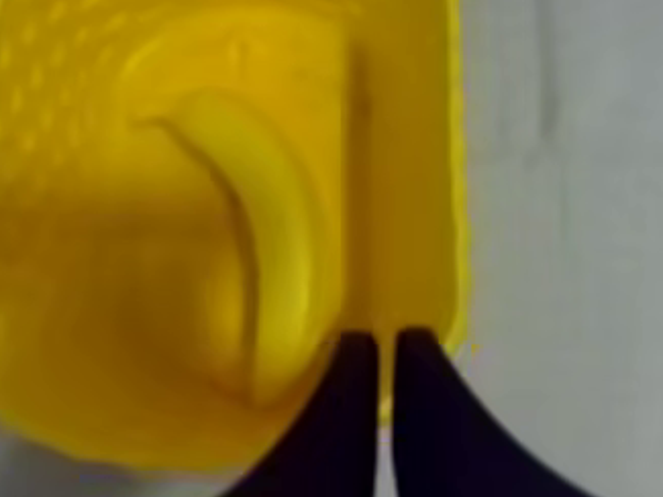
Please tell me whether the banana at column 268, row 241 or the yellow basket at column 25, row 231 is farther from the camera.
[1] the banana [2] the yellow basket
[1] the banana
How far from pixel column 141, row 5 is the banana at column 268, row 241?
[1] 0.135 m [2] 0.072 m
[1] 0.135 m
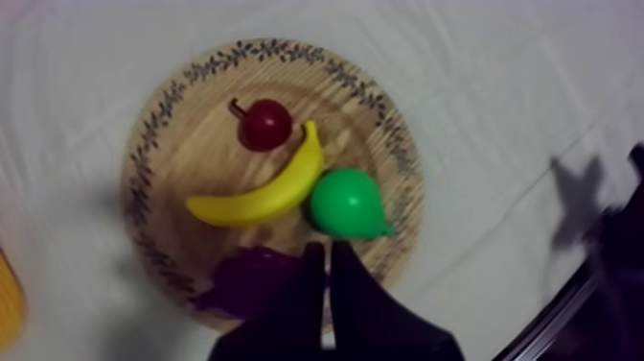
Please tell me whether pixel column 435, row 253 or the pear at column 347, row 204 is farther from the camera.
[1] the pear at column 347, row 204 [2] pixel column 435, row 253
[2] pixel column 435, row 253
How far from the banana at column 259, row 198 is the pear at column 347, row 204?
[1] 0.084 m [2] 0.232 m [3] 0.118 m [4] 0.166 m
[1] 0.084 m
